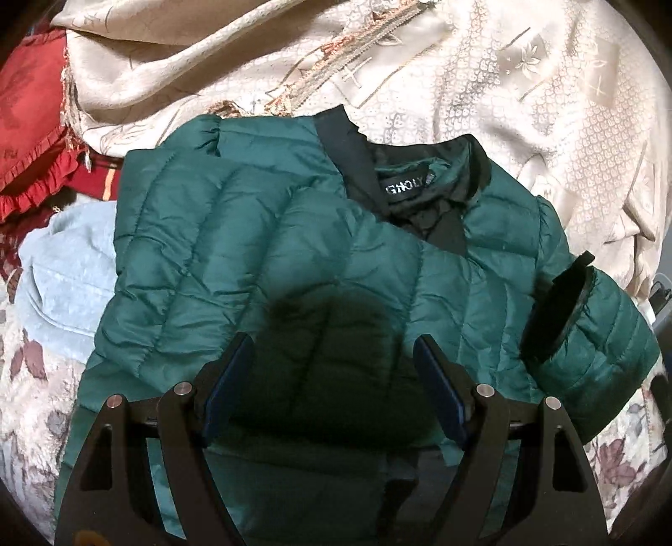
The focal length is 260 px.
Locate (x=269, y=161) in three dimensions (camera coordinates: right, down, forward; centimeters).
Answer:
(-4.9, -8.8, 18.0)

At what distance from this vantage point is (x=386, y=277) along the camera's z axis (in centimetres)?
15.8

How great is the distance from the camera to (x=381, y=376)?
13.9cm

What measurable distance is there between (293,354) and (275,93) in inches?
8.88

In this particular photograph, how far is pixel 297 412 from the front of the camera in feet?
0.406

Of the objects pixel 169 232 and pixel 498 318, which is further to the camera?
pixel 498 318

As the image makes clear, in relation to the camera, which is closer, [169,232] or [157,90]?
[169,232]

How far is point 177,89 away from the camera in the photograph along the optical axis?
0.621 ft

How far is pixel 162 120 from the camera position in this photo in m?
0.195

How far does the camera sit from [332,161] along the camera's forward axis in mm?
188

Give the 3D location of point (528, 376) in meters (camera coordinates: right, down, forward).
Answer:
(0.168, 0.086, 0.164)

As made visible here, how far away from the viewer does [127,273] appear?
0.130 metres

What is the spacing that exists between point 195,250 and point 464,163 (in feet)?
0.755

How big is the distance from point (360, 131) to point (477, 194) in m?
0.119

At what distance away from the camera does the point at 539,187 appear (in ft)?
0.795

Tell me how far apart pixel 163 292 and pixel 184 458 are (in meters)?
0.123

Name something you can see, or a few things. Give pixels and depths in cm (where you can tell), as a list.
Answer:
- green jacket (269, 235): 15.4 cm
- cream cloth (483, 84): 19.5 cm
- floral bed cover (30, 403)
- pale blue garment (67, 290)

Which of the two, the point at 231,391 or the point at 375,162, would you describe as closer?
the point at 231,391
